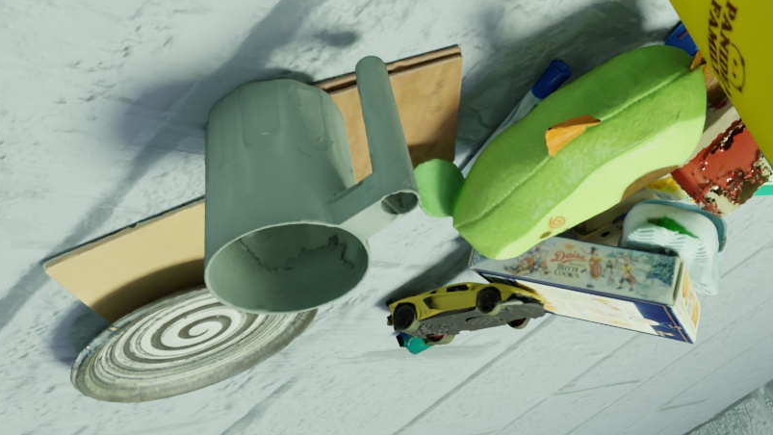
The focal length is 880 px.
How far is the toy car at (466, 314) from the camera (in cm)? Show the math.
Opposite edges: (390, 326), (538, 294)
Physical size ≈ 13.8 cm
Apparent size = √((538 - 390)² + (326 - 294)²) = 151 px
Depth = focal length · physical size / apparent size = 880 · 13.8 / 151 = 80.4 cm
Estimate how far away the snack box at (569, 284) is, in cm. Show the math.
Opposite edges: (471, 254), (699, 303)
Physical size ≈ 21.4 cm
Apparent size = √((699 - 471)² + (303 - 254)²) = 233 px
Depth = focal length · physical size / apparent size = 880 · 21.4 / 233 = 80.8 cm
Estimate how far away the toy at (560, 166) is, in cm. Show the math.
Opposite edges: (432, 215), (702, 67)
Physical size ≈ 20.8 cm
Apparent size = √((702 - 432)² + (215 - 67)²) = 308 px
Depth = focal length · physical size / apparent size = 880 · 20.8 / 308 = 59.4 cm
